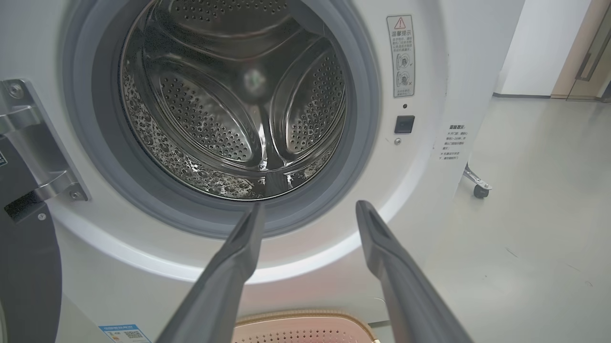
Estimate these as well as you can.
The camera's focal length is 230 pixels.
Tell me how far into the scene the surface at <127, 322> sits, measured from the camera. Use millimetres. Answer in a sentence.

The surface at <127, 322> has a depth from the camera of 376 mm.

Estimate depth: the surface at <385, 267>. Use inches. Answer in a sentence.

The range from the camera to the surface at <385, 267> is 2.9 in.

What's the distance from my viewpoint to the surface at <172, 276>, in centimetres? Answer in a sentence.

The distance between the lens and the surface at <172, 276> is 33.5 cm.

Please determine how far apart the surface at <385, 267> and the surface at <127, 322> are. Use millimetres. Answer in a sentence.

The vector from the surface at <385, 267> to the surface at <127, 322> has a length of 492 mm.

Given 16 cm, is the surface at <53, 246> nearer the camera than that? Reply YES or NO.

NO

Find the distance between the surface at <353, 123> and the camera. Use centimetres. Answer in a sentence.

The depth of the surface at <353, 123> is 27.3 cm.

